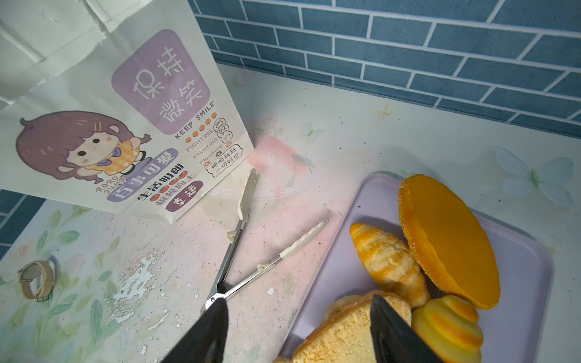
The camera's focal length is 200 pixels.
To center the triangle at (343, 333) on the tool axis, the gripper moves 0.06 m right and 0.16 m down.
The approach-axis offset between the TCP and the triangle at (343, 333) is 0.08 m.
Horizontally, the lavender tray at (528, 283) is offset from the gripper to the right.
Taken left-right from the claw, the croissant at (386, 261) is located 0.13 m right.
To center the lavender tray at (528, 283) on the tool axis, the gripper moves 0.33 m right and 0.15 m down.
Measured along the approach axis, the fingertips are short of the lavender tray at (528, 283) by 0.13 m.
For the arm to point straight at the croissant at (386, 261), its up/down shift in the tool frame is 0.12 m down.
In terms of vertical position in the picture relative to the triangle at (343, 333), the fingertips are further up.
